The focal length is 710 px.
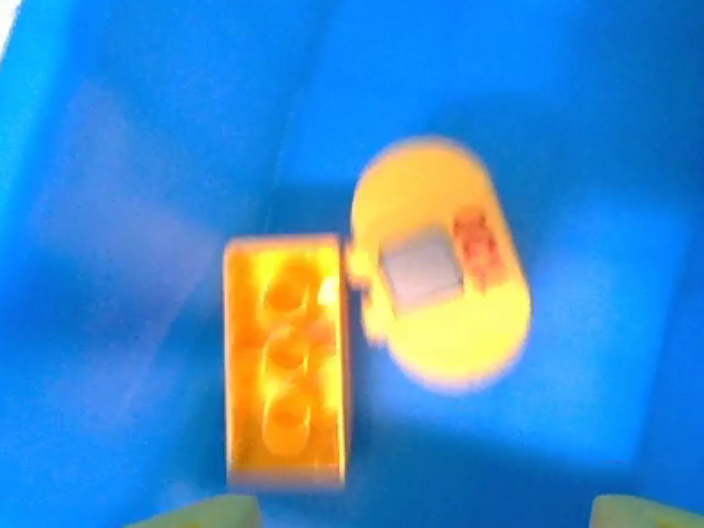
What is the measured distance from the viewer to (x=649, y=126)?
20.7cm

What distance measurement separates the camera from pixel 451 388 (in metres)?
0.207

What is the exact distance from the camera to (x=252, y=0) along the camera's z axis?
7.08 inches

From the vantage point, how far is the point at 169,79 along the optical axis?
0.505ft

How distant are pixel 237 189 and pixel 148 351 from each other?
51 millimetres

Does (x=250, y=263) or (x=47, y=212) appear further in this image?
(x=250, y=263)

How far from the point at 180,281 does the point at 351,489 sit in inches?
3.16

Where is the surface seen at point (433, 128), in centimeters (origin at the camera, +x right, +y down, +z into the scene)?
(2.6, -4.3, 22.0)

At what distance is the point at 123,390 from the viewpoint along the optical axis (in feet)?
0.546

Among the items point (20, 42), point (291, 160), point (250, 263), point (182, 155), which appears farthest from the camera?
point (291, 160)

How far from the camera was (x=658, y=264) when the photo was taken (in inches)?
7.90

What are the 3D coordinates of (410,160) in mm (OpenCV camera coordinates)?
(16, -27, 186)

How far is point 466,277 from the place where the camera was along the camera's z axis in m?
0.179

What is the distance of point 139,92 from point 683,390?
0.143 meters

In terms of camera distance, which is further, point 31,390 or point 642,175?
point 642,175

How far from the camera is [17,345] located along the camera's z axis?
0.418ft

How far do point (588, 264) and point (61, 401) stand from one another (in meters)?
0.144

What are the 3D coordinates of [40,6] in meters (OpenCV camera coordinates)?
(-0.053, -0.044, 0.124)

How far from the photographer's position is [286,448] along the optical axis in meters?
0.190

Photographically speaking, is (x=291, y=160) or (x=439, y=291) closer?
(x=439, y=291)

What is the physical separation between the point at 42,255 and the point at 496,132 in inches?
5.44

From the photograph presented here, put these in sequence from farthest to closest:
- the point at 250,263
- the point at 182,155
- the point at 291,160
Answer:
the point at 291,160
the point at 250,263
the point at 182,155

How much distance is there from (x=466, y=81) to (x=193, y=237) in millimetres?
100
